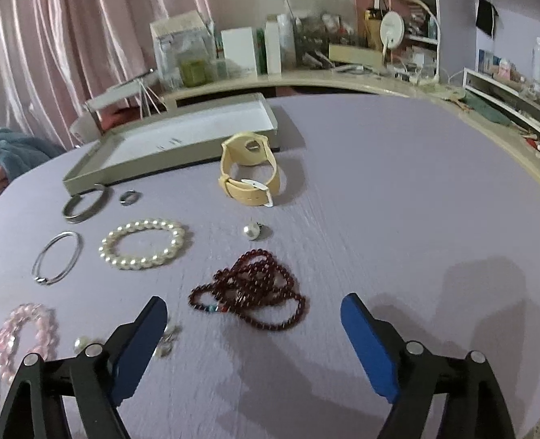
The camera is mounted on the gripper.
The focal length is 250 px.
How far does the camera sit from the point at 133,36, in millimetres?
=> ~746 millimetres.
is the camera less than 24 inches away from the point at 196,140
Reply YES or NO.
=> YES.
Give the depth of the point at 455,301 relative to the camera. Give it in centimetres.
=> ~12.6 centimetres.
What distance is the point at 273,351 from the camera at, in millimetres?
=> ~120 millimetres.
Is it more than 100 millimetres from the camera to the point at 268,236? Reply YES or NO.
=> YES.
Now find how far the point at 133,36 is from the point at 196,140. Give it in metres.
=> ~0.939 metres.
